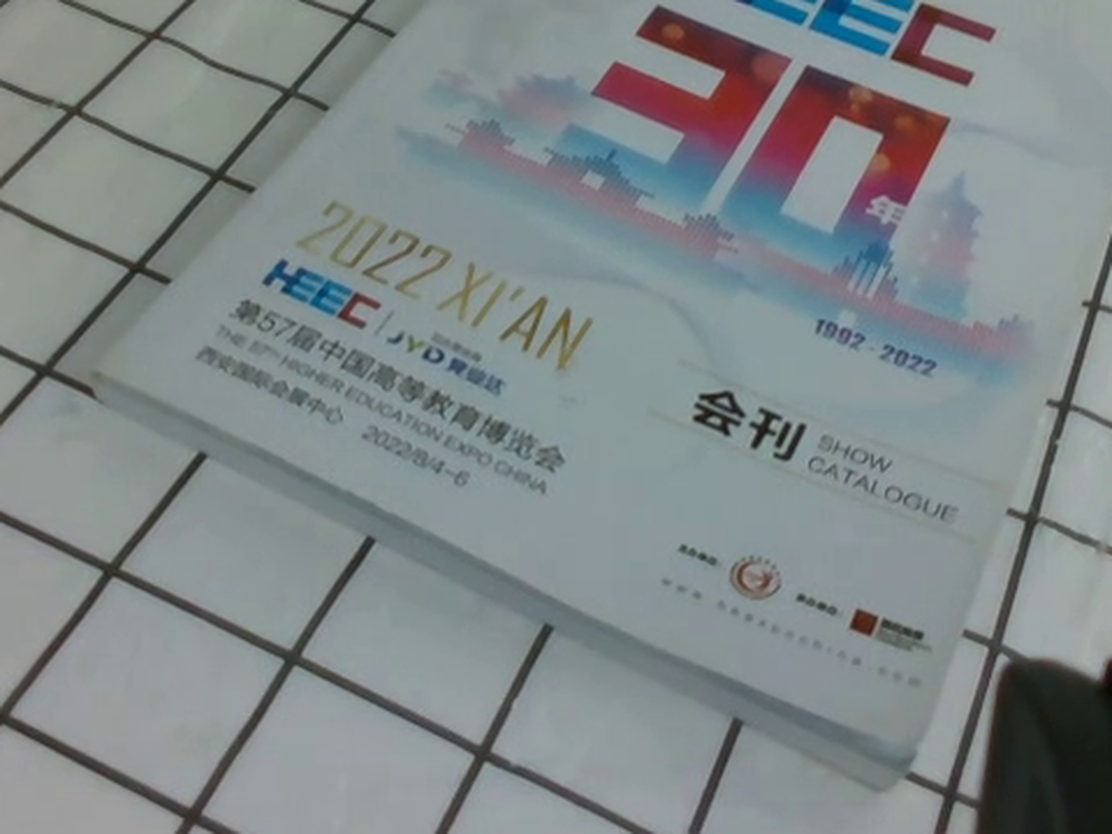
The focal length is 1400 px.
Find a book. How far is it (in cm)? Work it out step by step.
Location: (652, 262)
Endpoints: (369, 68), (1042, 405)
Apparent size = √((1042 - 369)² + (405 - 68)²) = 753 px
Real size ≈ 21.8 cm
Depth = focal length · real size / apparent size = 1400 · 21.8 / 753 = 40.5 cm
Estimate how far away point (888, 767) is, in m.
0.310
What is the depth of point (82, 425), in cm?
36.1
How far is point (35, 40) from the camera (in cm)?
44.4
